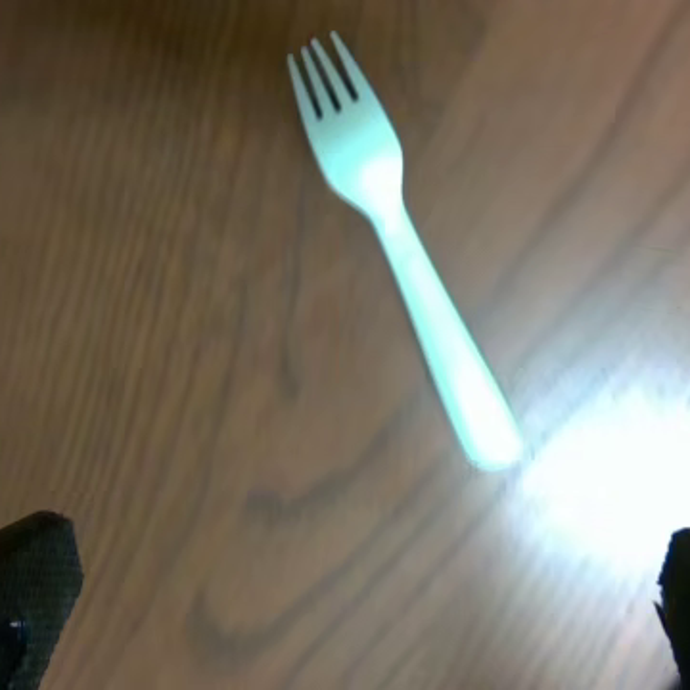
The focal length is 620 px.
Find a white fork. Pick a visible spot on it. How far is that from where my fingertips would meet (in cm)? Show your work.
Where the fingertips would meet: at (362, 570), depth ≈ 9.5 cm
White fork: at (355, 142), depth ≈ 18.9 cm
Ahead = object depth - fingertip depth = 18.9 - 9.5 = 9.4 cm
Right of the fingertips ≈ -0.2 cm
Down from the fingertips ≈ -9.5 cm
Total distance = √(ahead² + right² + down²) = √(9.4² + (-0.2)² + (-9.5)²) = 13.4 cm
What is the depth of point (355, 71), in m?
0.19
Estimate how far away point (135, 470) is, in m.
0.24
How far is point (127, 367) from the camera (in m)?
0.23
